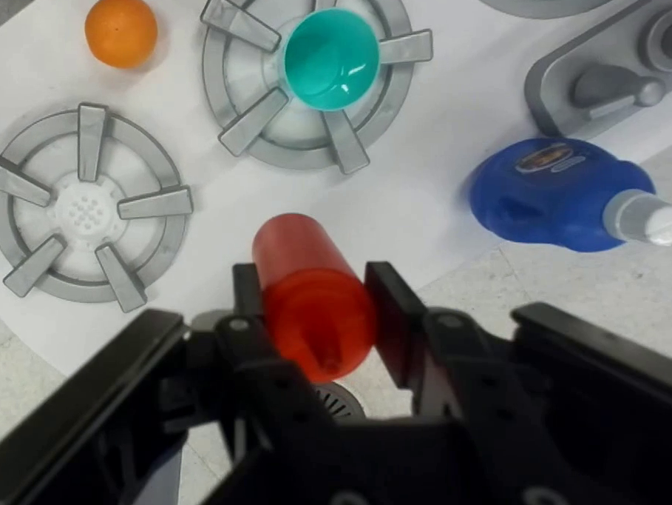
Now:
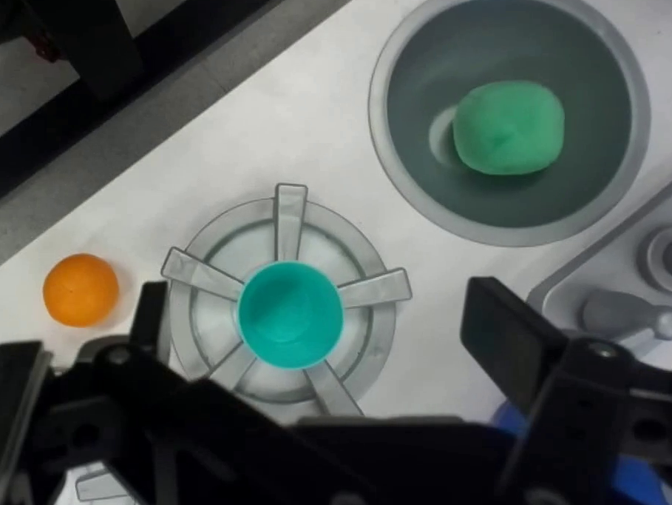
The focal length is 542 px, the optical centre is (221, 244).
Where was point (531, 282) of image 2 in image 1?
[538, 54]
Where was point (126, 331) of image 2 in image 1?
[160, 76]
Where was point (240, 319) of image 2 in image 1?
[285, 61]
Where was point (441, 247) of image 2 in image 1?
[466, 13]
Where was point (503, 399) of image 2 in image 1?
[486, 158]
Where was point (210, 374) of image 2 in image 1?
[237, 120]
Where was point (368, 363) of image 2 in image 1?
[379, 119]
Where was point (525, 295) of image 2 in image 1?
[529, 67]
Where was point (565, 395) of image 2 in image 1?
on the gripper
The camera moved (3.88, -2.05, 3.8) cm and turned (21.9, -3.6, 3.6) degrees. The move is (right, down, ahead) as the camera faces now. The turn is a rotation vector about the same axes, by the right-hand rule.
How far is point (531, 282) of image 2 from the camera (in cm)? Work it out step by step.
Same point in image 1: (538, 54)
Lens distortion: small
Without the rotation = (538, 54) rotated by (-21.9, 3.6, -3.6) degrees = (557, 246)
Disparity in y = 246 - 282 = -36 px
Pixels from centre = 246 - 244 = 2 px
Depth = (focal length × move down - pixels from centre × move ahead) / disparity = (542 × (-2.05) - 2 × 3.8) / (-36) = (-1111.1 - 7.6) / (-36) = -1118.7 / (-36) = 31.1 cm
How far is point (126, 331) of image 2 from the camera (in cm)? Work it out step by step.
Same point in image 1: (160, 76)
Lens distortion: small
Without the rotation = (160, 76) rotated by (-21.9, 3.6, -3.6) degrees = (193, 291)
Disparity in x = 193 - 126 = 67 px
Pixels from centre = 193 - 221 = -28 px
Depth = (focal length × move right - pixels from centre × move ahead) / disparity = (542 × 3.88 - (-28) × 3.8) / 67 = (2102.96 - (-106.4)) / 67 = 2209.36 / 67 = 33.0 cm
